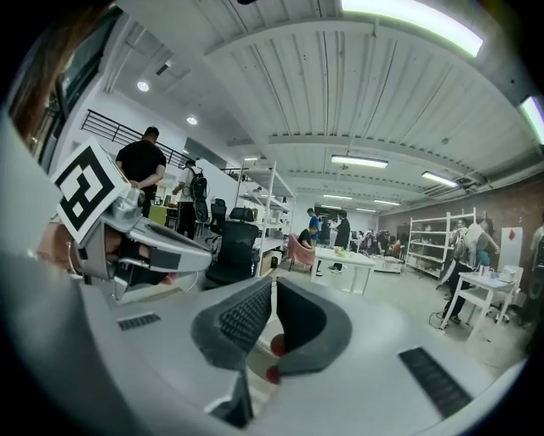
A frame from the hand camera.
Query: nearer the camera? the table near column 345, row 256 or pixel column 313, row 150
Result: It's the table near column 345, row 256.
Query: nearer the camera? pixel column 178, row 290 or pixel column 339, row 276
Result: It's pixel column 178, row 290.
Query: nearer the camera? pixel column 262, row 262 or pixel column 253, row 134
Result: It's pixel column 262, row 262.
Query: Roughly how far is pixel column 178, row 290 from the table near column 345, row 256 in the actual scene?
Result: ~7 feet
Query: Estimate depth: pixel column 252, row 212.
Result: 6 feet or so.
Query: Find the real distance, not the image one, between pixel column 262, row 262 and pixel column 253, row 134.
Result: That's roughly 8 feet.
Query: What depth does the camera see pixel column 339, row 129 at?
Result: Looks like 6 feet.
